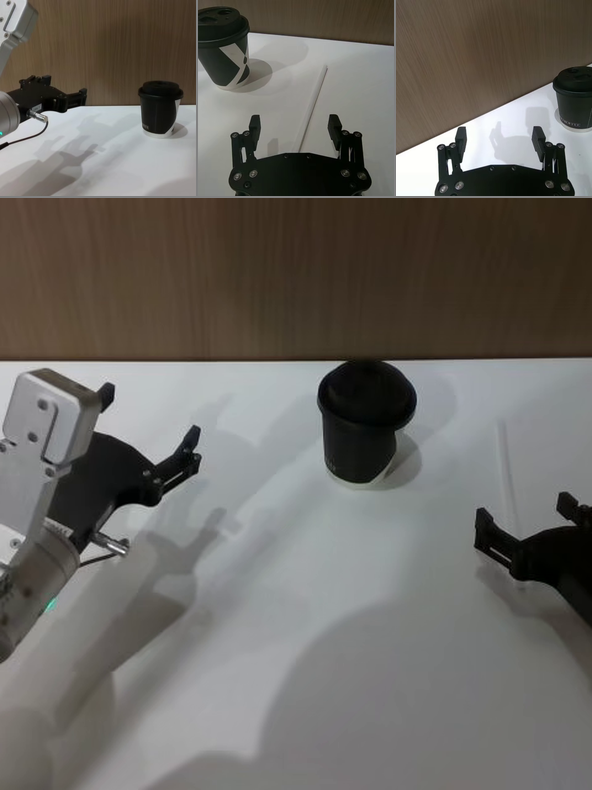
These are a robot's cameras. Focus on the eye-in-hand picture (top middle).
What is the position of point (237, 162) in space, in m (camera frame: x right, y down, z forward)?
(-0.048, 0.053, 0.129)

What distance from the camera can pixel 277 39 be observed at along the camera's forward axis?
0.375 metres

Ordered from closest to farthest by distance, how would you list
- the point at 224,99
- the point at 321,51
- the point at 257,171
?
the point at 257,171, the point at 224,99, the point at 321,51

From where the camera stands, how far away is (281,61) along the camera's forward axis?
1.057ft

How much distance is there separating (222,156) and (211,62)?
0.124m

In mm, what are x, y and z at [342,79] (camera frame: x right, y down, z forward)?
(84, -34, 298)

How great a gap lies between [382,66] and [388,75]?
0.081 feet

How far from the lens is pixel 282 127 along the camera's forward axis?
0.225 m

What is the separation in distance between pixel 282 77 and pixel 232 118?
0.114 metres

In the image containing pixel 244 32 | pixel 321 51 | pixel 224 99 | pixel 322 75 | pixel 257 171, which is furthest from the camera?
pixel 321 51

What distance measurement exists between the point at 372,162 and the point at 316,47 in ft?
0.819

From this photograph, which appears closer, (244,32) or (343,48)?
(244,32)

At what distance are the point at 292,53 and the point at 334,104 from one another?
15.0cm

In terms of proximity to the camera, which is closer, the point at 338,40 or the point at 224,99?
the point at 224,99

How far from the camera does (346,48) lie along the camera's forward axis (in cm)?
36.0

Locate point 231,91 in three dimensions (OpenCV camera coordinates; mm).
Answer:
(-109, -11, 263)

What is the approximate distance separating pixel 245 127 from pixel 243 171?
0.120 metres

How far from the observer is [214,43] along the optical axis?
188mm

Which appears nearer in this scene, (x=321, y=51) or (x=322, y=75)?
(x=322, y=75)

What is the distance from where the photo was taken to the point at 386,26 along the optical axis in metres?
0.340

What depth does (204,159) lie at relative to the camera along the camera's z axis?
0.609 ft

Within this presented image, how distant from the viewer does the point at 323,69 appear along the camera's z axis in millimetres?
310

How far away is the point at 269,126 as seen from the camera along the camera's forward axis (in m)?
0.225
